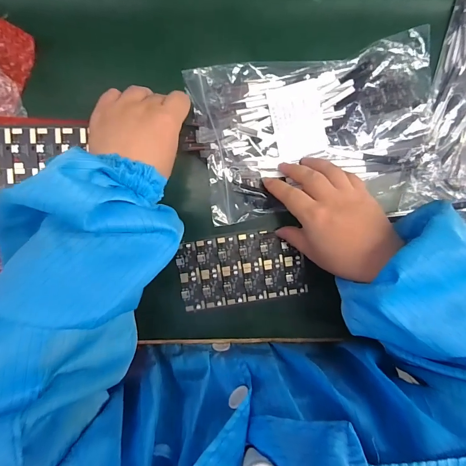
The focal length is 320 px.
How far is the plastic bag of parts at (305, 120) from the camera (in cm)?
31.7
